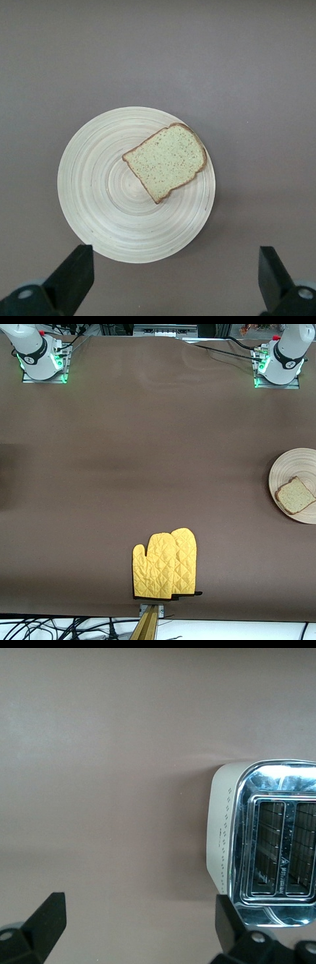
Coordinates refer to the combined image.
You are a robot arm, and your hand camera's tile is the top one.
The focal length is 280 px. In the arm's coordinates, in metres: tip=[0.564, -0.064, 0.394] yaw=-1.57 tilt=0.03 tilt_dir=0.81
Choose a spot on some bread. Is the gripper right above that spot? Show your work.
Bread: pixel (166, 162)
Going straight down, the gripper lands at: (193, 166)
Error right in the image ≈ -0.052 m
Error up in the image ≈ 0.007 m
Image right, in the arm's axes = (cos(yaw), sin(yaw)) = (cos(-1.57), sin(-1.57)) = (0.001, -1.000)
Image up, in the arm's axes = (-sin(yaw), cos(yaw)) = (1.000, 0.001)
Move = error right * image right + error up * image up = -0.052 * (0.001, -1.000) + 0.007 * (1.000, 0.001) = (0.007, 0.052) m
Target = tip + move = (0.564, -0.064) + (0.007, 0.052) = (0.571, -0.012) m
Distance to move = sqrt(0.007^2 + 0.052^2) = 0.052 m
Lined up (within 0.02 m)? 0.052 >= 0.02, so no
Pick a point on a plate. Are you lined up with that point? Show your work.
Plate: pixel (99, 201)
Going straight down, the gripper lands at: (193, 166)
Error right in the image ≈ -0.190 m
Error up in the image ≈ -0.072 m
Image right, in the arm's axes = (cos(yaw), sin(yaw)) = (cos(-1.57), sin(-1.57)) = (0.001, -1.000)
Image up, in the arm's axes = (-sin(yaw), cos(yaw)) = (1.000, 0.001)
Move = error right * image right + error up * image up = -0.190 * (0.001, -1.000) + (-0.072) * (1.000, 0.001) = (-0.072, 0.190) m
Target = tip + move = (0.564, -0.064) + (-0.072, 0.190) = (0.492, 0.126) m
Distance to move = sqrt((-0.072)^2 + 0.190^2) = 0.203 m
Lined up (within 0.02 m)? 0.203 >= 0.02, so no
